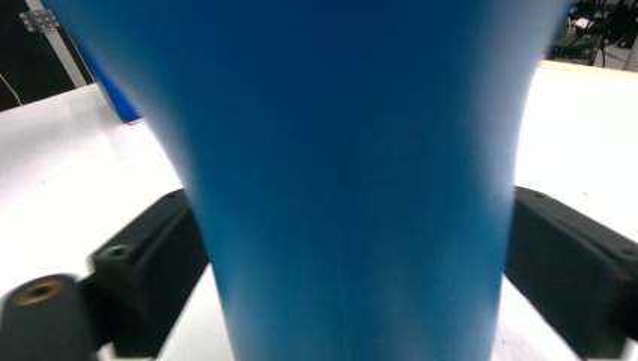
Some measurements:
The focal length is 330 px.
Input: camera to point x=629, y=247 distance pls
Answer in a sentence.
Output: Point x=629, y=247 lies at roughly 6.0 centimeters from the camera.
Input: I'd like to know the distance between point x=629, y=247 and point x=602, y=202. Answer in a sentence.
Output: The actual distance between point x=629, y=247 and point x=602, y=202 is close to 15.8 centimeters.
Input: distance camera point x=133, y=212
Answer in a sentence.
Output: Relative to the camera, point x=133, y=212 sits at a depth of 22.4 centimeters.
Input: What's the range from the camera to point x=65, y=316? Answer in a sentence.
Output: Point x=65, y=316 lies at roughly 4.9 centimeters from the camera.
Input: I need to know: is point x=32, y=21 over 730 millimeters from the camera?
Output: Yes
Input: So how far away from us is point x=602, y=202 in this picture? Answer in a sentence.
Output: Point x=602, y=202 appears at a camera distance of 18.2 centimeters.
